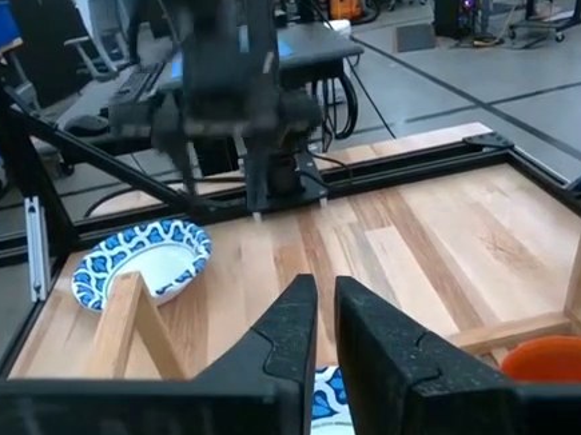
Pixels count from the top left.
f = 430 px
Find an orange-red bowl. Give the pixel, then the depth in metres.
(580, 359), 0.33 meters
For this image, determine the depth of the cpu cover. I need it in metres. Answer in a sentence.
I can't find the cpu cover in this picture.
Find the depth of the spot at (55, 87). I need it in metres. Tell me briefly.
About 3.72 meters from the camera.
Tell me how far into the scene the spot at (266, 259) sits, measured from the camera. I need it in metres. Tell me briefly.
Around 0.60 meters.
